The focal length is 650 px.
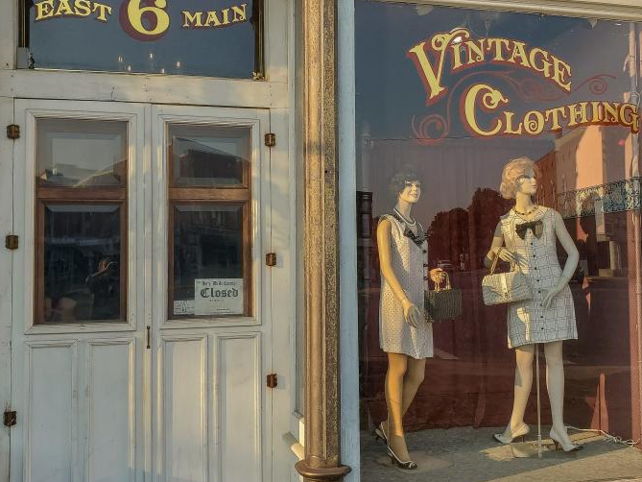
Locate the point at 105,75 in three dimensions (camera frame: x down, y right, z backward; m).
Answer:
(-0.96, -1.25, -3.77)

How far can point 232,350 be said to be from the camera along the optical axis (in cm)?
387

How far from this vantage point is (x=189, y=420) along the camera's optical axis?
3775mm

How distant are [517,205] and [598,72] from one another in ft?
3.26

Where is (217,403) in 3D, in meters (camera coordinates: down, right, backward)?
(0.95, -0.60, -3.82)

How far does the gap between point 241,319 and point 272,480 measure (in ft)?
3.18

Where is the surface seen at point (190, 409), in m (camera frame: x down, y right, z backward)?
(0.98, -0.75, -3.78)

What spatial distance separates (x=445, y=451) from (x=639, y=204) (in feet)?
6.82

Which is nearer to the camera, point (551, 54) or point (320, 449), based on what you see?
point (320, 449)

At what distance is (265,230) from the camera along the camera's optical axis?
3.95 m

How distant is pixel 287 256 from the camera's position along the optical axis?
3971 millimetres

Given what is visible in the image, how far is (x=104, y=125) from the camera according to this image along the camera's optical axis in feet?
12.5

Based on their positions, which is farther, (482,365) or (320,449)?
(482,365)

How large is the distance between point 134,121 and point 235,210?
0.78 m

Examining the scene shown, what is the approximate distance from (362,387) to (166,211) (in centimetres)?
151

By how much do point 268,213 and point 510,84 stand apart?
5.63 feet

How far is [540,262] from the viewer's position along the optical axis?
165 inches

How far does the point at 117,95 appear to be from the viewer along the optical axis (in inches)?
149

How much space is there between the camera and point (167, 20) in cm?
394

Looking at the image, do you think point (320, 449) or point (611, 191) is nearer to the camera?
point (320, 449)

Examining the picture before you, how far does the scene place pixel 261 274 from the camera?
3927mm
